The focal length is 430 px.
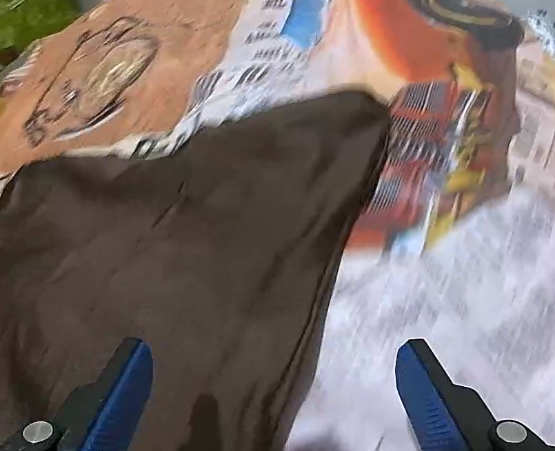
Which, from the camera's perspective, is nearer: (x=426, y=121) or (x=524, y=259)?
(x=524, y=259)

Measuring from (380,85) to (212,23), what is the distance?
0.842 feet

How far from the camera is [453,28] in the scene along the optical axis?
1.329 ft

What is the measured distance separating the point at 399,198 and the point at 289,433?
0.418 feet

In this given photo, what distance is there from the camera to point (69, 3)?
4.631 ft

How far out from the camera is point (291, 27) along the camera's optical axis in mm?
468

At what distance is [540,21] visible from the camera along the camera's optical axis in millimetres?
417

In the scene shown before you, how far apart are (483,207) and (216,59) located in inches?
13.79

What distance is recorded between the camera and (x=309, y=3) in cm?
48.9

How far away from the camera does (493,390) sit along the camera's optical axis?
0.463ft

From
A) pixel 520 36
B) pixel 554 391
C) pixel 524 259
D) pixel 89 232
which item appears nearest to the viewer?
pixel 554 391

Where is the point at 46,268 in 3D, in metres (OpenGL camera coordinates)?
(-0.143, -0.025, -0.235)

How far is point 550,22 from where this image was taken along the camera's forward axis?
424 millimetres

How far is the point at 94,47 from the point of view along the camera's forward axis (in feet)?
1.80

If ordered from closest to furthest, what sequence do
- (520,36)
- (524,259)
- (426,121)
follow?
1. (524,259)
2. (426,121)
3. (520,36)

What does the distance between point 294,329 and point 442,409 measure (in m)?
0.11

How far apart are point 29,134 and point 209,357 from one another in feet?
1.59

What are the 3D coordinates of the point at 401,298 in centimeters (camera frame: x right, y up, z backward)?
(5.5, -3.2, -18.2)

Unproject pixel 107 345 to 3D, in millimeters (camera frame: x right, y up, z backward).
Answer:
(-83, -58, -192)

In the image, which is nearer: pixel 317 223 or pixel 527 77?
pixel 317 223

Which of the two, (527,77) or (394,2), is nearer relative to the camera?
(527,77)

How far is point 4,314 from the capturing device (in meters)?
0.22

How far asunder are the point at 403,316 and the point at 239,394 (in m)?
0.08
